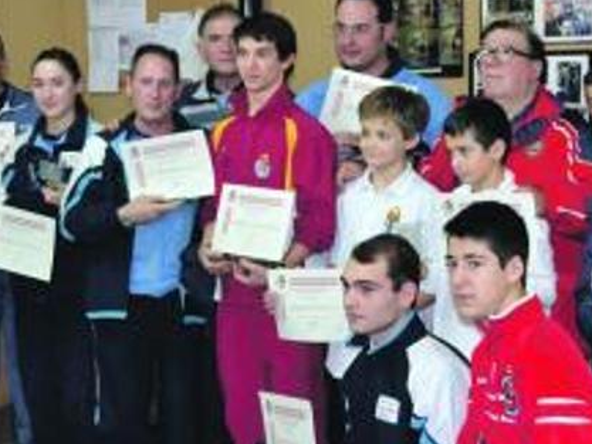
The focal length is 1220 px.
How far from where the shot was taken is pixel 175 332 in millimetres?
3923

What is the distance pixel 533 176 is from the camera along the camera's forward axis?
353 cm

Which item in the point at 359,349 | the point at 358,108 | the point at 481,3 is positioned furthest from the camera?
the point at 481,3

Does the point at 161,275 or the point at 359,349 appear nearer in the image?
the point at 359,349

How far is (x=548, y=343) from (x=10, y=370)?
2.97m

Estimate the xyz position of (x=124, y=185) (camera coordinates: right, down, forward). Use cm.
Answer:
(-54, -12, 391)

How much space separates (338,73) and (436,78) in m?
1.55

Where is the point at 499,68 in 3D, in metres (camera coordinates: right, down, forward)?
(0.61, -0.46, 3.61)

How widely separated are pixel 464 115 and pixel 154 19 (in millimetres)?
3441

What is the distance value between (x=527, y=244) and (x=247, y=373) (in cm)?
132

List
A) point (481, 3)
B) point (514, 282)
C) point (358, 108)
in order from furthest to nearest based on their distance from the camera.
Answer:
1. point (481, 3)
2. point (358, 108)
3. point (514, 282)

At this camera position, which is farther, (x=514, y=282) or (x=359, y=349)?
(x=359, y=349)

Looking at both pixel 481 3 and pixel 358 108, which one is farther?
pixel 481 3

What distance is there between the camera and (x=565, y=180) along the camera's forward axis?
3507 mm

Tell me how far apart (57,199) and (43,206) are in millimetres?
55

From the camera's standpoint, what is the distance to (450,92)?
17.5 feet

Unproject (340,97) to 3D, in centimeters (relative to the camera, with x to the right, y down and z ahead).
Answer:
(14, -40, 391)

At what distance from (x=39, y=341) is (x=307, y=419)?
1583mm

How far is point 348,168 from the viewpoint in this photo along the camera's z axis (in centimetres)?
387

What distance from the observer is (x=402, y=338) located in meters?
3.09

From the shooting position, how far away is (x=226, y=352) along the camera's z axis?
3810 mm

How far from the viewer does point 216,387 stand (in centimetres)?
409

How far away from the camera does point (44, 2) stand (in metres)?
6.88
